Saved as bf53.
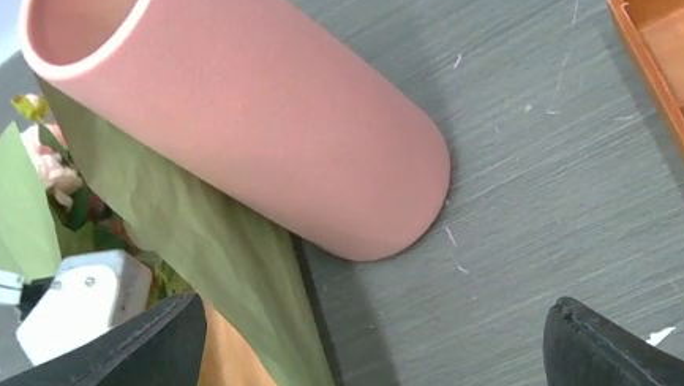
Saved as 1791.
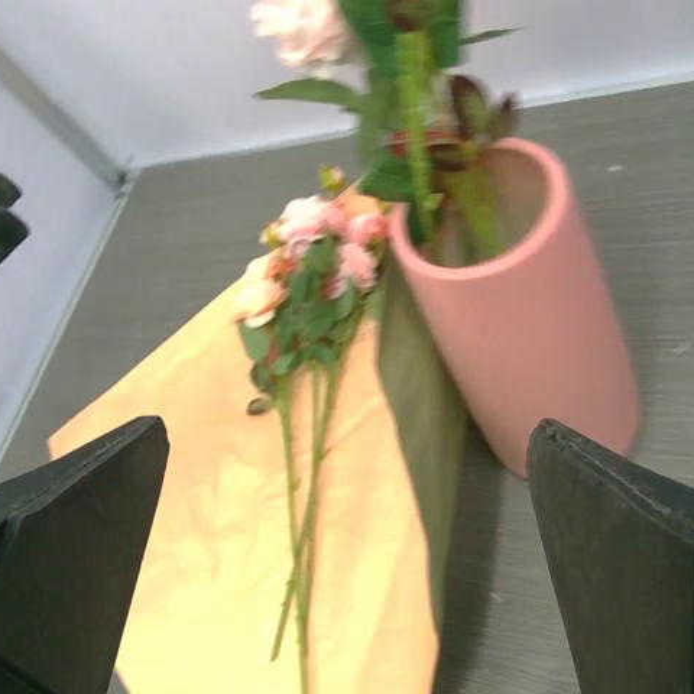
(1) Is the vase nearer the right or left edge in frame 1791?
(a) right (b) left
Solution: a
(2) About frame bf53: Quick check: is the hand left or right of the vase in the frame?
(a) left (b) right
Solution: b
